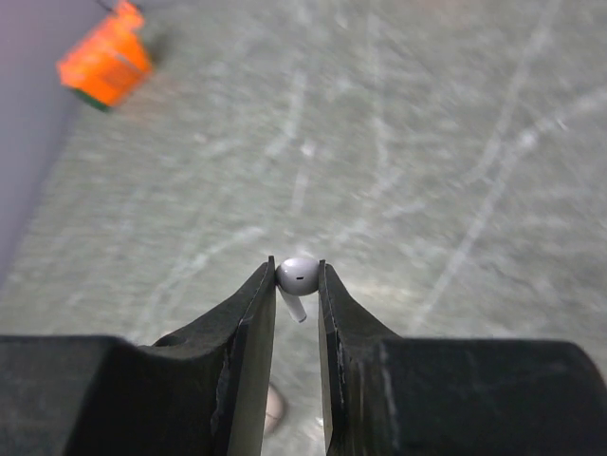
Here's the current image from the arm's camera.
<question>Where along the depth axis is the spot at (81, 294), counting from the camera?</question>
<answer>The range from the camera to the spot at (81, 294) is 0.530 metres.</answer>
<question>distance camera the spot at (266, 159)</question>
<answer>The camera's distance to the spot at (266, 159) comes out to 0.475 metres.</answer>
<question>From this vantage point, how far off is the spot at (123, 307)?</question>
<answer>The z-distance from the camera to the spot at (123, 307) is 0.490 metres.</answer>
